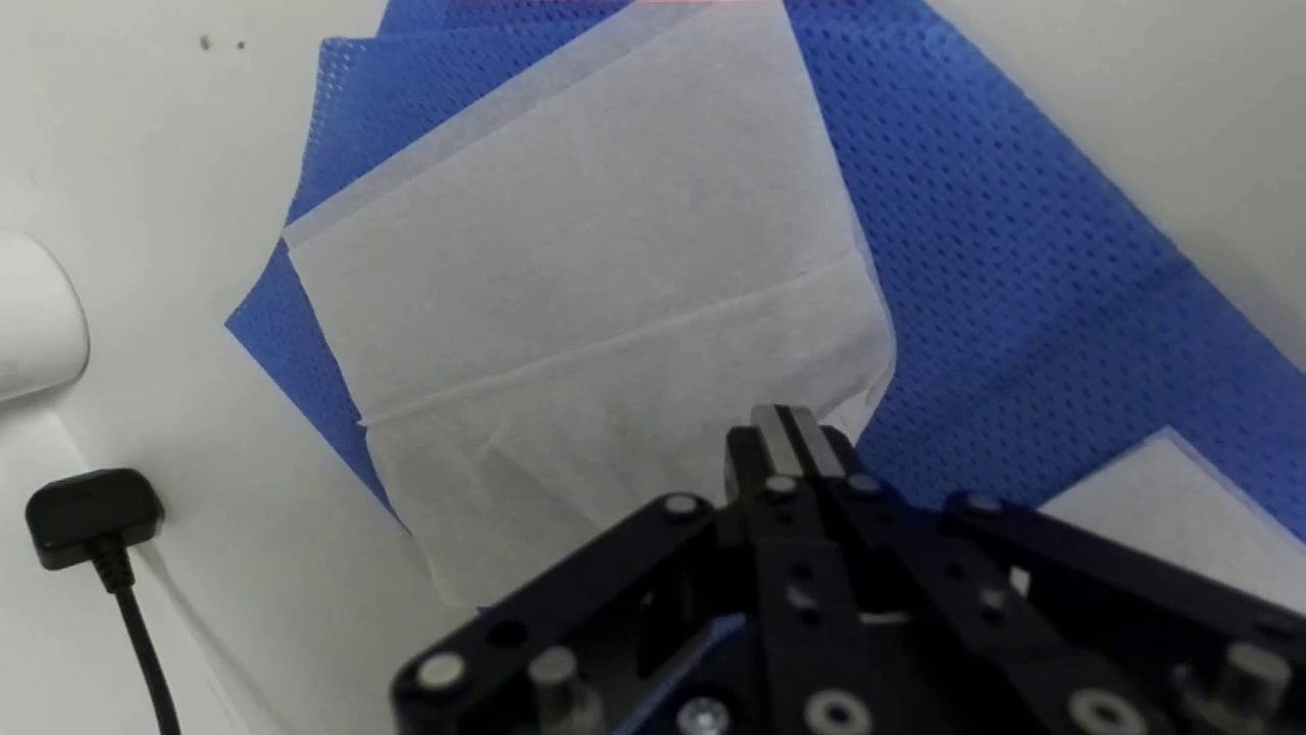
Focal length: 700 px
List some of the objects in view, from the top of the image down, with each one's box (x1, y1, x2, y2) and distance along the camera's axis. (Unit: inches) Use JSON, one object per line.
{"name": "blue perforated cloth", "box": [229, 0, 1306, 536], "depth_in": 6.1}
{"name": "white paper sheet", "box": [292, 0, 894, 603], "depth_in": 8.2}
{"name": "white paper sheet", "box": [1041, 429, 1306, 614], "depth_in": 5.9}
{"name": "black plug with cable", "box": [26, 469, 181, 735], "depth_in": 13.4}

